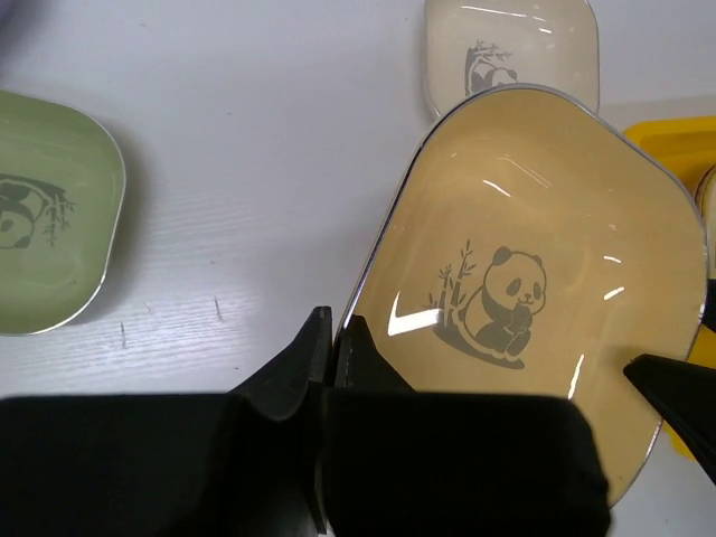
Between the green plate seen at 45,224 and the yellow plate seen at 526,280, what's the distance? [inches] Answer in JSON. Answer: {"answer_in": 11.7}
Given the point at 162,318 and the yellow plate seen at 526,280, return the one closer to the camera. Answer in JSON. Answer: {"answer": "yellow plate seen at 526,280"}
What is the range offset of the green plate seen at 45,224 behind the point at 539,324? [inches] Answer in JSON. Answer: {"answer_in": 4.0}
